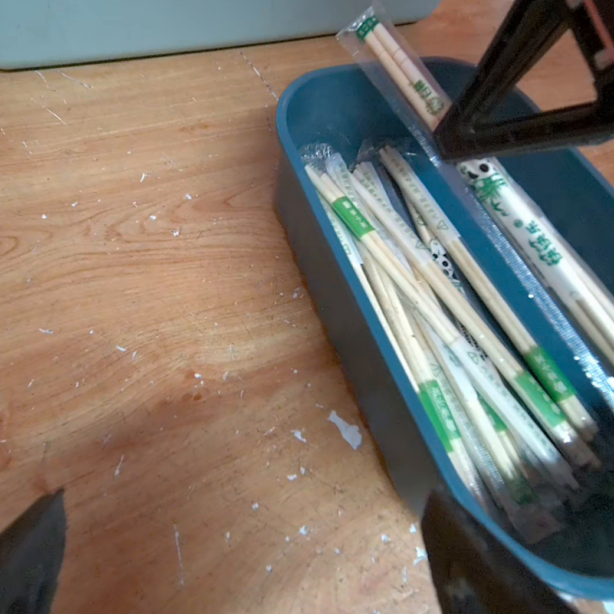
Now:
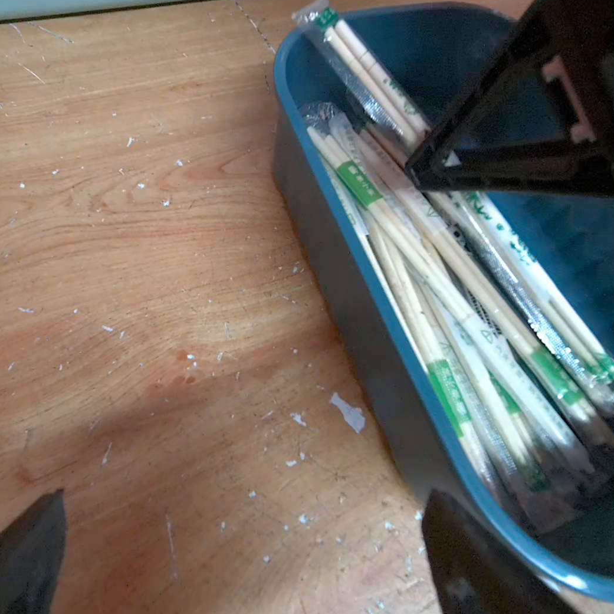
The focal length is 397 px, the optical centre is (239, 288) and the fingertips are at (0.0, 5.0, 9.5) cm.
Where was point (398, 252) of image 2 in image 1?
[390, 280]
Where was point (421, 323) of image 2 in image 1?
[412, 346]
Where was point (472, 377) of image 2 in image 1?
[461, 396]
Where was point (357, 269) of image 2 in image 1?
[352, 294]
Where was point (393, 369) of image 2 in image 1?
[385, 387]
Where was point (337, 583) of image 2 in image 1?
[336, 592]
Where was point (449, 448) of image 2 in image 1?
[439, 462]
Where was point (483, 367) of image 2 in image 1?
[471, 387]
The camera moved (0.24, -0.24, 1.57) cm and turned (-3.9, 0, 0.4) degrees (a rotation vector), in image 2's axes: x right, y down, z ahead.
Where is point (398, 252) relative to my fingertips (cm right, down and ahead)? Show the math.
In image 1: (390, 280)
Lens distortion: small
Corrected for the turn = (390, 280) rotated by (3.9, 0, -0.4) degrees = (390, 252)
Disparity in x = 390 - 398 = -8 px, too small to triangulate
Depth: about 21.4 cm
Right of the camera = (x - centre x) * depth / focal length = (398 - 239) * 21.4 / 397 = 8.6 cm
Down from the camera = (y - centre y) * depth / focal length = (252 - 288) * 21.4 / 397 = -1.9 cm
Offset = (right, down, depth) - fingertips = (8.6, -1.9, 21.4) - (0.0, 5.0, 9.5) = (8.6, -6.9, 11.9) cm
Between the fingers? no
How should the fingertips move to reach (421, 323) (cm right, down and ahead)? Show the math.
In image 1: (412, 346)
Lens distortion: small, but non-square pixels can throw off triangulation
Depth: about 19.6 cm
Right of the camera = (x - centre x) * depth / focal length = (421 - 239) * 19.6 / 397 = 9.0 cm
Down from the camera = (y - centre y) * depth / focal length = (323 - 288) * 19.6 / 397 = 1.7 cm
Offset = (right, down, depth) - fingertips = (9.0, 1.7, 19.6) - (0.0, 5.0, 9.5) = (9.0, -3.3, 10.1) cm
Between the fingers? no
